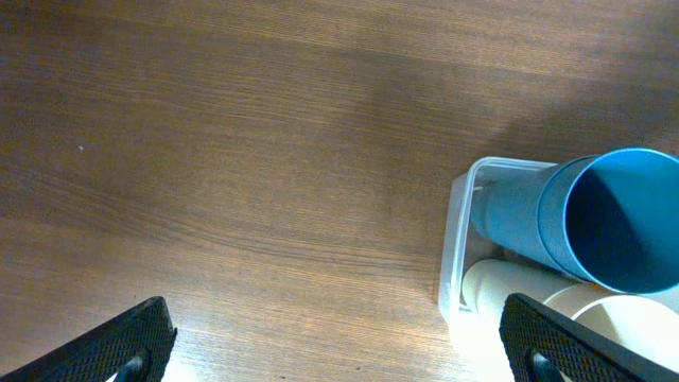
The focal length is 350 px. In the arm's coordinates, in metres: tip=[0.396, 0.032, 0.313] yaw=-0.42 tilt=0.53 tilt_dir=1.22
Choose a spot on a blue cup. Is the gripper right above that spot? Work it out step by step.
Blue cup: pixel (584, 215)
Where the gripper would land: (350, 240)
Gap right in the image ~ 0.205 m
Gap up in the image ~ 0.030 m
Image right, in the arm's axes = (cos(yaw), sin(yaw)) = (cos(-0.42), sin(-0.42)) = (0.913, -0.408)
Image up, in the arm's axes = (-sin(yaw), cos(yaw)) = (0.408, 0.913)
Move = gap right * image right + gap up * image up = 0.205 * (0.913, -0.408) + 0.030 * (0.408, 0.913) = (0.199, -0.056) m
New position = tip + move = (0.396, 0.032) + (0.199, -0.056) = (0.595, -0.024) m
Length of the move = sqrt(0.199**2 + (-0.056)**2) = 0.207 m
Lined up (within 0.02 m)? 0.207 >= 0.02, so no
